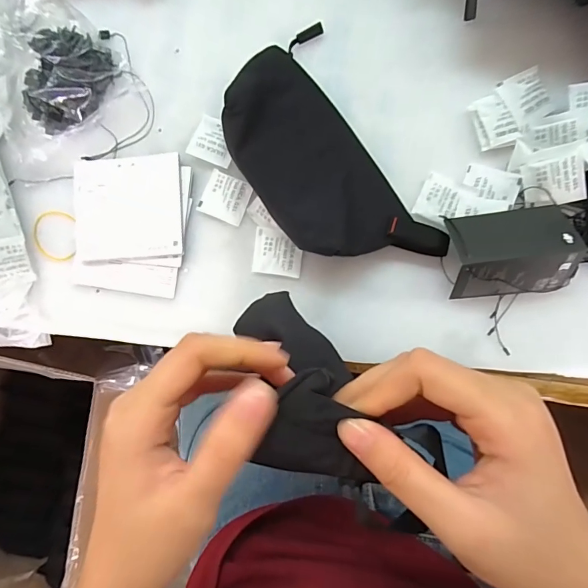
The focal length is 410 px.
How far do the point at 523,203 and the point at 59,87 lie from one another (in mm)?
408

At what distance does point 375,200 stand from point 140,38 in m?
0.273

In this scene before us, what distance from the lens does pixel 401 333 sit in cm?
33.8

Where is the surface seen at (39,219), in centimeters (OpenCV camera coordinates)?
(-23.9, -7.0, 38.5)

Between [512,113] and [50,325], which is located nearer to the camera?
[512,113]

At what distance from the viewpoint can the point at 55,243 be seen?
15.08 inches

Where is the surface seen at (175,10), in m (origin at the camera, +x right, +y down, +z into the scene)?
(-0.111, -0.263, 0.380)

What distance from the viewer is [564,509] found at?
0.522 ft

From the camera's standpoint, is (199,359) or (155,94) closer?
(199,359)

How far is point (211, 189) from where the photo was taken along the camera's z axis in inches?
14.45

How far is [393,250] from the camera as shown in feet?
1.140

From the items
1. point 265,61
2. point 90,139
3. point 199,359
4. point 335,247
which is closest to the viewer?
point 199,359

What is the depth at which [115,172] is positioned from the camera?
37.5cm

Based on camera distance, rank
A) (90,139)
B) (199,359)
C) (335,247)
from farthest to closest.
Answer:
(90,139) > (335,247) > (199,359)

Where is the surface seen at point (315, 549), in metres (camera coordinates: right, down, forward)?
(0.014, 0.164, 0.264)

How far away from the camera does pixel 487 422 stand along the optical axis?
0.155m

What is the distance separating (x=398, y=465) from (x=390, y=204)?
221mm

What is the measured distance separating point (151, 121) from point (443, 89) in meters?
0.264

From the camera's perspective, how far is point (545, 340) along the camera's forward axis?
0.335 metres

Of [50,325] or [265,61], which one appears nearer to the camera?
[265,61]

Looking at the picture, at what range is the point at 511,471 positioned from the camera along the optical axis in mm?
152

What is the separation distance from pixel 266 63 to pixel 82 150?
0.189 metres

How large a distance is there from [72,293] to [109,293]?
36 mm
